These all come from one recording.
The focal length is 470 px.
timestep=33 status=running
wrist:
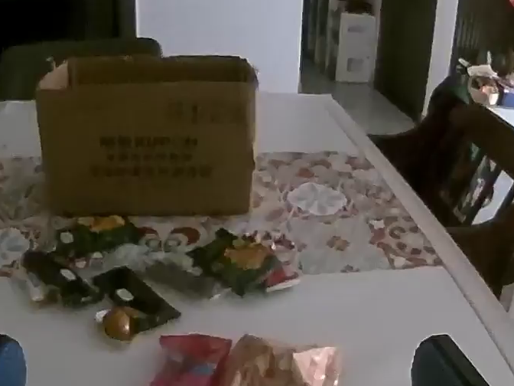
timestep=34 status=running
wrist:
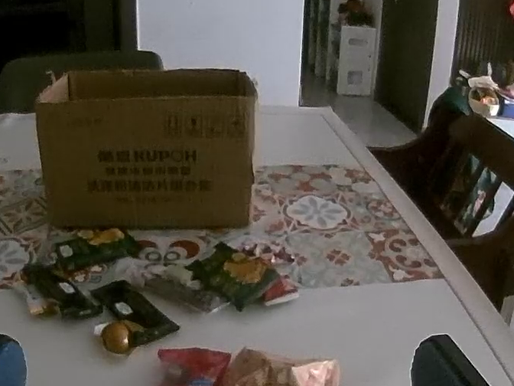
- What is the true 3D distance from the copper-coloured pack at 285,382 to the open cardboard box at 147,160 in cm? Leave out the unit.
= 27.3
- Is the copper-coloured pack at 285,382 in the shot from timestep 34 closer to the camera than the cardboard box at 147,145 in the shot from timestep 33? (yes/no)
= yes
